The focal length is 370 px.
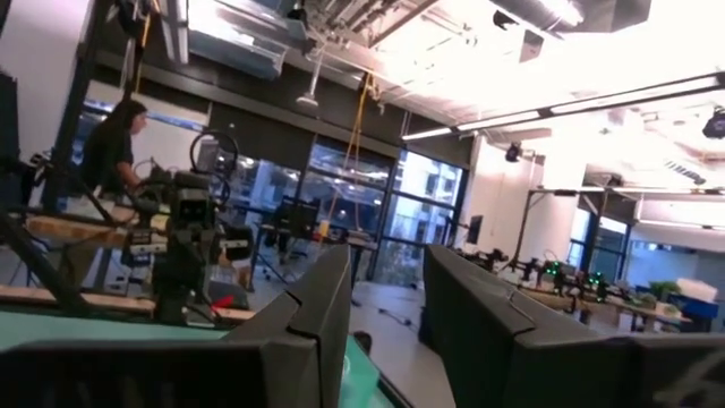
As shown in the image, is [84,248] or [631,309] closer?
[84,248]

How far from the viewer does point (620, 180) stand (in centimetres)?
477.9

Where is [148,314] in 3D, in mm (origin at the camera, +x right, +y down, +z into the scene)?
(-404, 219, 696)

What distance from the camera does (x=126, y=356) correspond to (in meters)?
0.035

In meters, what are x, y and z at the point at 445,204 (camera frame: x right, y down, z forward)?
(1.261, 0.071, 5.440)

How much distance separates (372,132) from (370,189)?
784 mm

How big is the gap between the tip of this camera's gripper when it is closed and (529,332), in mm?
54

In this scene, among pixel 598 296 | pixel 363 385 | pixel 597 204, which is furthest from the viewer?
pixel 597 204

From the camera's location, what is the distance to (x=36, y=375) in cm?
3.6

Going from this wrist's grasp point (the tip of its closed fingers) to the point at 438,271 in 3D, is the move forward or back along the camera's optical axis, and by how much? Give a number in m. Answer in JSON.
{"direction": "back", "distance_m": 0.023}

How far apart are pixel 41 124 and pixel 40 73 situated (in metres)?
0.347

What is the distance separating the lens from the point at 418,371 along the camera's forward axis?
2946 millimetres

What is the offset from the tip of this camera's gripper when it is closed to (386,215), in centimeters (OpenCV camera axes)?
(35.6, 20.5, 499.9)

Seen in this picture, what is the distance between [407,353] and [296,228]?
5.844ft

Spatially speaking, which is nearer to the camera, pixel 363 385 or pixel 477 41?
pixel 363 385

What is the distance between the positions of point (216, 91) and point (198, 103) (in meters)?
0.251

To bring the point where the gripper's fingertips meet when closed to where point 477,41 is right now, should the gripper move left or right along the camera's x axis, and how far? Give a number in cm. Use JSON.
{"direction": "right", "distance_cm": 108.6}

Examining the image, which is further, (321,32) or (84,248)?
(321,32)

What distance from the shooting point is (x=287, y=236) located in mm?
4207

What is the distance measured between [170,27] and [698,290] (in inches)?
224.16

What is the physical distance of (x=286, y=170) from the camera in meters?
4.458

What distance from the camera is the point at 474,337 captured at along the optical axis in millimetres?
67

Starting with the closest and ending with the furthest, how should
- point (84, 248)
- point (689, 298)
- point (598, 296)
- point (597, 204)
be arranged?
point (84, 248), point (598, 296), point (689, 298), point (597, 204)

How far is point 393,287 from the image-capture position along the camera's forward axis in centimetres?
531.3

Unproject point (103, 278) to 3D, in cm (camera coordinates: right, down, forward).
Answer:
(-152.6, 46.7, 216.5)

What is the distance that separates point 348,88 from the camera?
4868 mm

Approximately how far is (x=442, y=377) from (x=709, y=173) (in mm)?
4264
